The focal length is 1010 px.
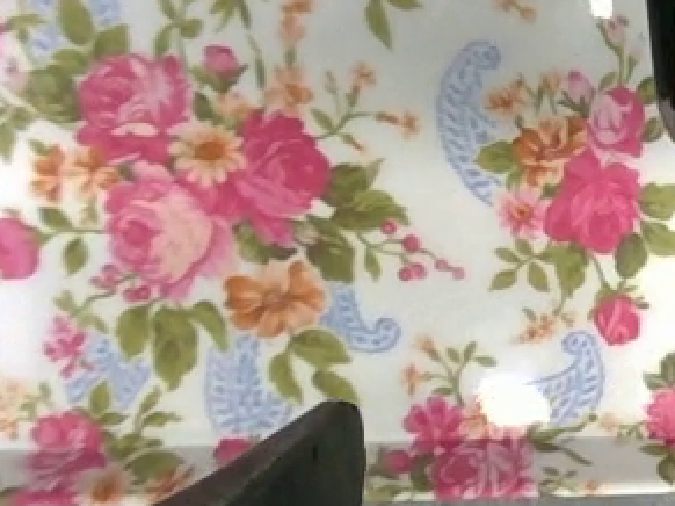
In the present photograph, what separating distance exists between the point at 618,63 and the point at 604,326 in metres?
0.07

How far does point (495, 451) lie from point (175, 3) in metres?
0.14

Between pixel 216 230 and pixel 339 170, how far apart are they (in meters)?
0.04

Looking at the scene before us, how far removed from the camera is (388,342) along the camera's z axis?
0.27 meters

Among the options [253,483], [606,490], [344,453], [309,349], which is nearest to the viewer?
[253,483]

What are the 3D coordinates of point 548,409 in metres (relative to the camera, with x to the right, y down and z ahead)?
(0.055, 0.042, 0.261)

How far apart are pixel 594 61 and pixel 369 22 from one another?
55 millimetres

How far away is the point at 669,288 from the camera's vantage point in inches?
9.77

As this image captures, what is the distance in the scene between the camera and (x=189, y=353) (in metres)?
0.28

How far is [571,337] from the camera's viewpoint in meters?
0.26

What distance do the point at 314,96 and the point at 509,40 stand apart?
0.05 meters

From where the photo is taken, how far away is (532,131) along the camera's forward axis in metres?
0.25

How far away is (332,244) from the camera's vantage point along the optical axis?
0.26 m

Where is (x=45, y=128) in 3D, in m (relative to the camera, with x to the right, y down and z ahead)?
(-0.069, -0.030, 0.273)

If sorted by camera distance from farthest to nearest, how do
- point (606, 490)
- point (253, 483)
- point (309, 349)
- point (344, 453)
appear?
point (309, 349) > point (606, 490) > point (344, 453) > point (253, 483)

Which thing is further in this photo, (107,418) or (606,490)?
(107,418)

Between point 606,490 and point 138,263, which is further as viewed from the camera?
point 138,263

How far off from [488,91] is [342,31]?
38mm

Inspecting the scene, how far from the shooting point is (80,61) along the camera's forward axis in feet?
0.88

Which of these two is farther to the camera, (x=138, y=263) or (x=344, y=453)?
(x=138, y=263)

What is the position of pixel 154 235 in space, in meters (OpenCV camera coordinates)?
(-0.044, -0.004, 0.273)

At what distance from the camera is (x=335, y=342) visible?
26.9 centimetres

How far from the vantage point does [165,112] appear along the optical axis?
26.6cm
